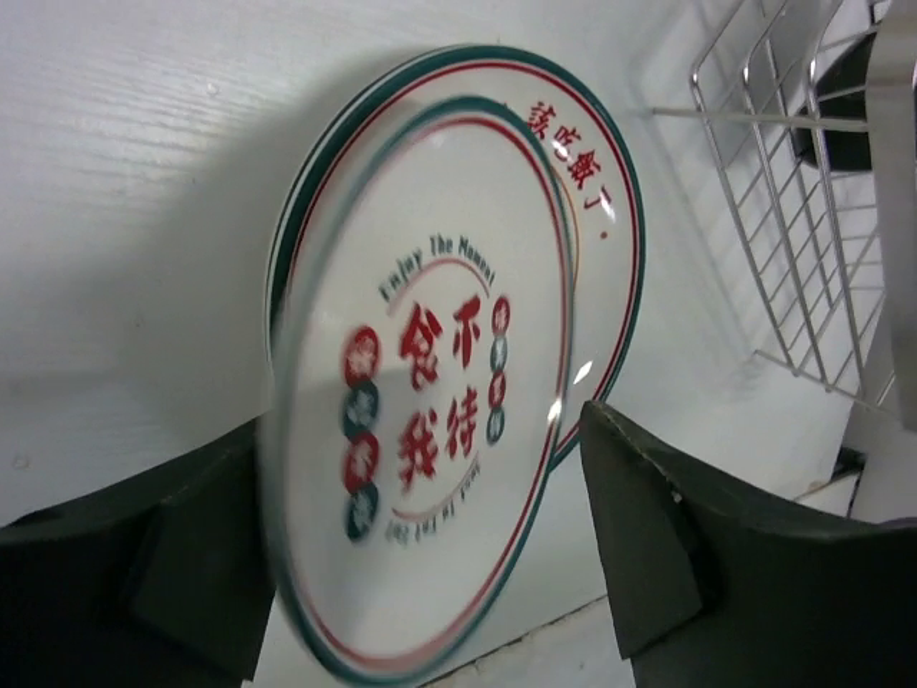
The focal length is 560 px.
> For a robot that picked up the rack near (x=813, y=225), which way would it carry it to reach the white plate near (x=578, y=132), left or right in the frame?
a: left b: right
a
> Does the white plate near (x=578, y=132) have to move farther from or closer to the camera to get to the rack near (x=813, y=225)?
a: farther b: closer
a
